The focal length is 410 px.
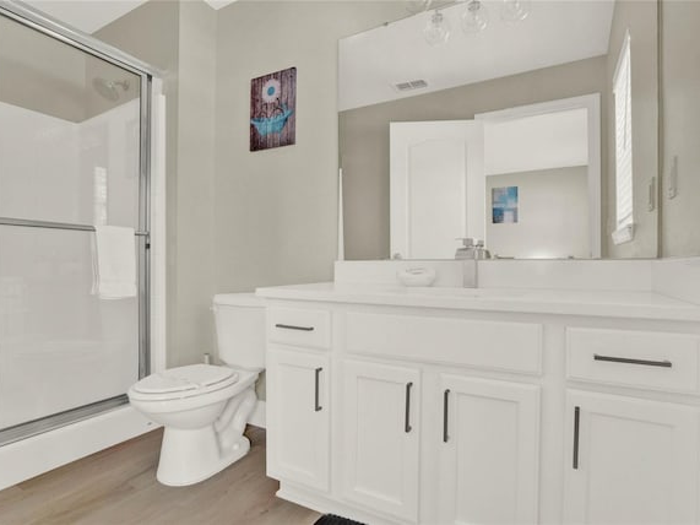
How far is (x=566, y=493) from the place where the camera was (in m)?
1.12

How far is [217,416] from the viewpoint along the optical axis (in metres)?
1.88

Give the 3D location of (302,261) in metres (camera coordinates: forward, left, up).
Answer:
(2.24, 0.26, 0.00)

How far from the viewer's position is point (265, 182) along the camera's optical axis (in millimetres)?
2366

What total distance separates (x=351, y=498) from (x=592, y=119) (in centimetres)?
164

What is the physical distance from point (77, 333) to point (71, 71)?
1.48 metres

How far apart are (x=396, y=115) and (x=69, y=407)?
7.25 feet

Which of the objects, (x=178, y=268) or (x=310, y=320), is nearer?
(x=310, y=320)

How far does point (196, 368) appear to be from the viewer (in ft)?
6.64

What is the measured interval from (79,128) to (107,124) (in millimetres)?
147

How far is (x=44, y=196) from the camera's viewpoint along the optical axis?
2.14 meters

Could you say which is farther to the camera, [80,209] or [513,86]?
[80,209]

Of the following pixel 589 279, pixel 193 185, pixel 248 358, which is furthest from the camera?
pixel 193 185

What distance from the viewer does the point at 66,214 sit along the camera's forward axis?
221cm

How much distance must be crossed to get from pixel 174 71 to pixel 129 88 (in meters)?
0.29

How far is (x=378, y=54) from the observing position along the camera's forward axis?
80.4 inches

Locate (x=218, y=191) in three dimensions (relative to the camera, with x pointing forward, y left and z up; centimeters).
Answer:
(257, 83, 44)

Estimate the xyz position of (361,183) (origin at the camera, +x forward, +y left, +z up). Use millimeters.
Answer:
(2058, -53, 394)

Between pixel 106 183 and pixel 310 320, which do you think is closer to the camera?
pixel 310 320

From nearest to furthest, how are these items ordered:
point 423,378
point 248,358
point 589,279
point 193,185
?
point 423,378 → point 589,279 → point 248,358 → point 193,185

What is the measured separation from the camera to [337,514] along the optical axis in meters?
1.51

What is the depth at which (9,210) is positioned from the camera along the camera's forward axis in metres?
1.99

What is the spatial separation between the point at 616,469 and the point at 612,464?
1 cm
